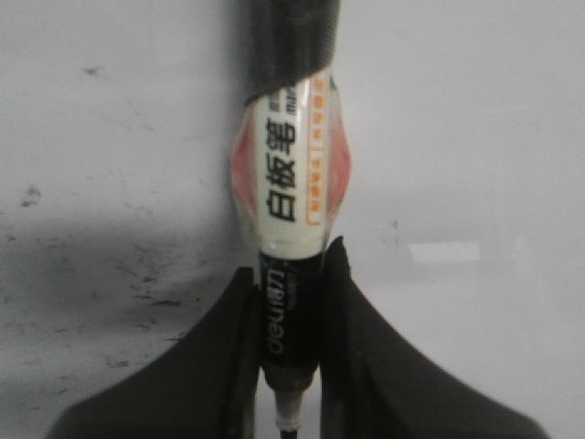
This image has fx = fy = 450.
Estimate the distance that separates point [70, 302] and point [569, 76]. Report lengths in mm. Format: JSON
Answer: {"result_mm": 158}
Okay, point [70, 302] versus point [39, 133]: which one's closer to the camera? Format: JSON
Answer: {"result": "point [39, 133]"}
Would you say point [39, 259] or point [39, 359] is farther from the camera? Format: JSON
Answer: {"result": "point [39, 359]"}
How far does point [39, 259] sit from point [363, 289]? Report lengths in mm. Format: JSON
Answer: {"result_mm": 100}
